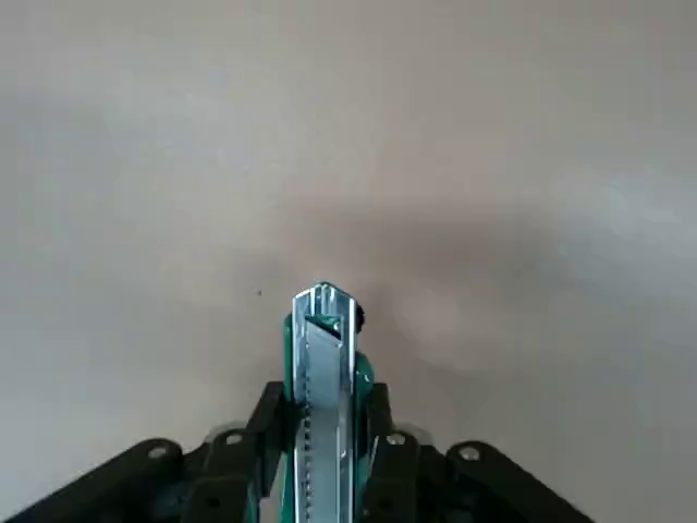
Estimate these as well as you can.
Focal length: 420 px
> Camera-to-spot at (295, 93) range? No need to be exact. Say it as you would aloud.
eighteen centimetres
> Camera-to-utility knife at pixel (328, 414) range? No need to be exact. Say it as you would aloud.
fourteen centimetres
> Camera-to-spot at (489, 384) range? No need to be exact. Say it as you would aloud.
twenty centimetres
